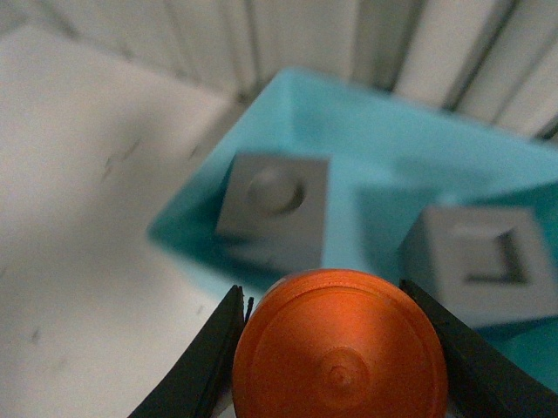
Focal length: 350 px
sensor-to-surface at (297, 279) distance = 7.8 cm.
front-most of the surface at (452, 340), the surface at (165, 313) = The surface at (452, 340).
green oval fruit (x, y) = Not in frame.
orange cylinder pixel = (339, 347)
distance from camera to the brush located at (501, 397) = Not in view.
